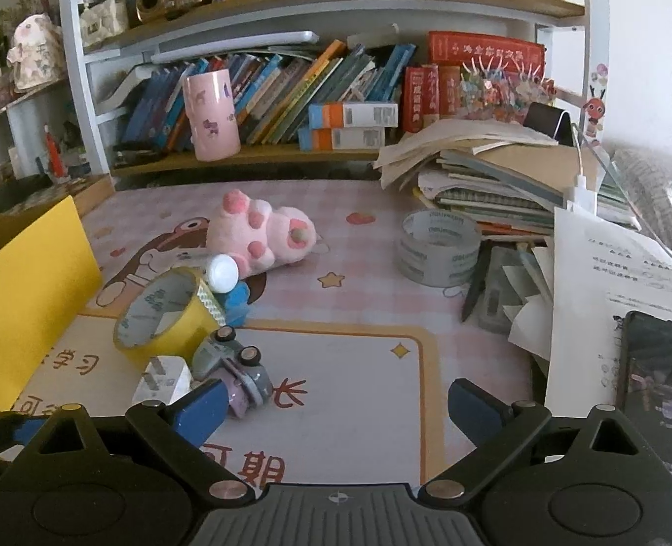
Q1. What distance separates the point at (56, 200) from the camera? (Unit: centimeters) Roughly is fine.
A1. 32 centimeters

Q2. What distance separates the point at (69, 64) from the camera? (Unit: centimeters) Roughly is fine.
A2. 52 centimeters

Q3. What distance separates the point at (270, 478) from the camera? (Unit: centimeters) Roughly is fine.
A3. 20 centimeters

